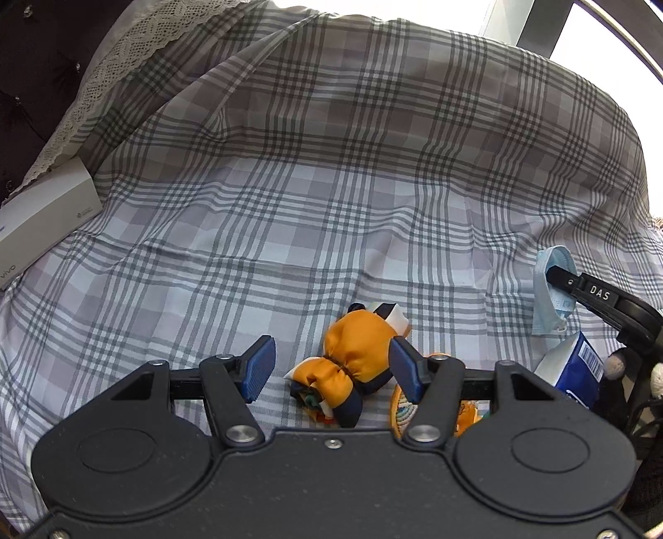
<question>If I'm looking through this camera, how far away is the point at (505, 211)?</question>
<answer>369 millimetres</answer>
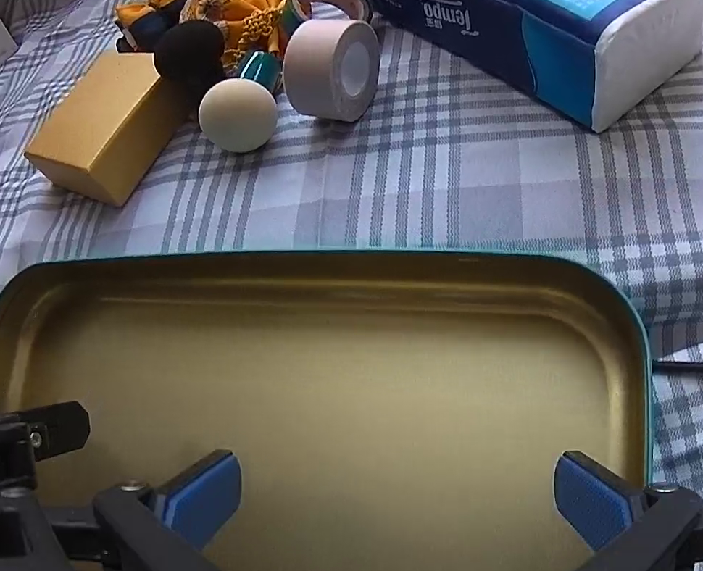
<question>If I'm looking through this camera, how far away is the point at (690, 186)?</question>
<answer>193 millimetres</answer>
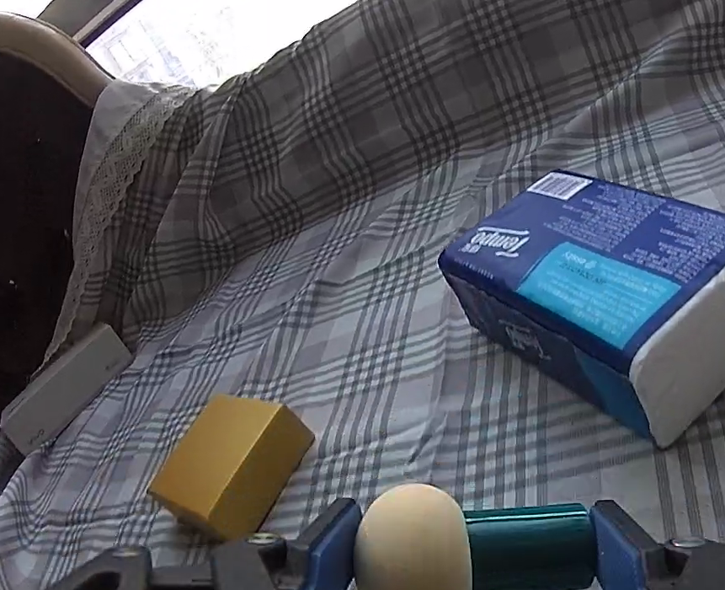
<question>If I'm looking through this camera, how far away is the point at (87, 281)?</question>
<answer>734 millimetres</answer>
